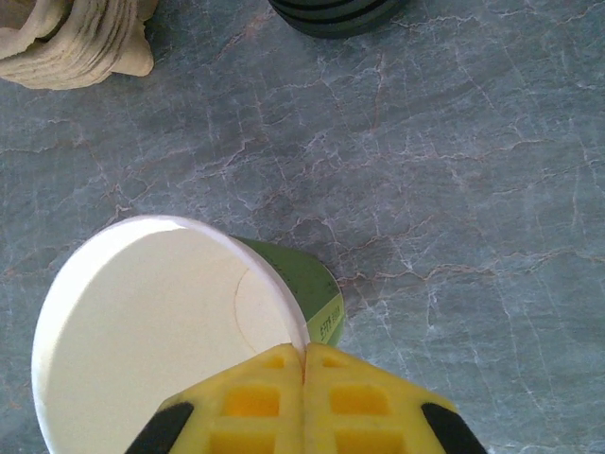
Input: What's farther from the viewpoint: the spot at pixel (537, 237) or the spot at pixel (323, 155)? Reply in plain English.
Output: Given the spot at pixel (537, 237) and the spot at pixel (323, 155), the farther one from the lens is the spot at pixel (323, 155).
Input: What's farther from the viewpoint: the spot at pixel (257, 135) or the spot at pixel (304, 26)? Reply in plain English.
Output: Given the spot at pixel (257, 135) and the spot at pixel (304, 26), the farther one from the lens is the spot at pixel (257, 135).
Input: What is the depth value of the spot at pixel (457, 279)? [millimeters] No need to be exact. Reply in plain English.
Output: From where the picture was taken, the spot at pixel (457, 279) is about 176 mm away.
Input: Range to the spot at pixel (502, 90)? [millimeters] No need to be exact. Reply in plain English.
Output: The spot at pixel (502, 90) has a depth from the camera of 173 mm.
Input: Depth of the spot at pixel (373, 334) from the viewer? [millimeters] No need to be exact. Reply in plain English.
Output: The image puts the spot at pixel (373, 334) at a depth of 188 mm.
